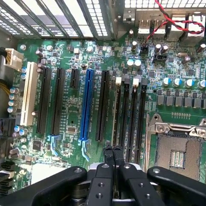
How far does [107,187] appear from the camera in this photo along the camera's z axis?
0.083 meters

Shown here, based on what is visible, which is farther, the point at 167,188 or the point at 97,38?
the point at 97,38

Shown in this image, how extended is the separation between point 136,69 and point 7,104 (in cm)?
18.7

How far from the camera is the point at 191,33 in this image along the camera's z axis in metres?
0.182

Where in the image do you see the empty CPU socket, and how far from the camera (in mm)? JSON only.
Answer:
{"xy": [178, 150], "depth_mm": 201}

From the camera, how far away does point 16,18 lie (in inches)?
7.44

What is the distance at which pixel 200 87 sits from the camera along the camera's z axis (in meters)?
0.203

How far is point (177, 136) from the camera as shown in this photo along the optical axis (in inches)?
7.91

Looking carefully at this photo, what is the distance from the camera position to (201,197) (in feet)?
0.257

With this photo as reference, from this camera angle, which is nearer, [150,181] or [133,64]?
[150,181]

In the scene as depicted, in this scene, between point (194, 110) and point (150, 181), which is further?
point (194, 110)

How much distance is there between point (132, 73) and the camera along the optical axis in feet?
0.711

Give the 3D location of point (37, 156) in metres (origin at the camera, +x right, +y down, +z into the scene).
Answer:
(-0.090, 0.074, 0.228)

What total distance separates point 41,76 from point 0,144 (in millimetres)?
102

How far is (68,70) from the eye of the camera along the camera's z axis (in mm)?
230

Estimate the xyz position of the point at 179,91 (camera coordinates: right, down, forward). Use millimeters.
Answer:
(93, -14, 207)

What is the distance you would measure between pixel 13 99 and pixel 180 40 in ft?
0.760

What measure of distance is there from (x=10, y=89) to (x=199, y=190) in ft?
0.780
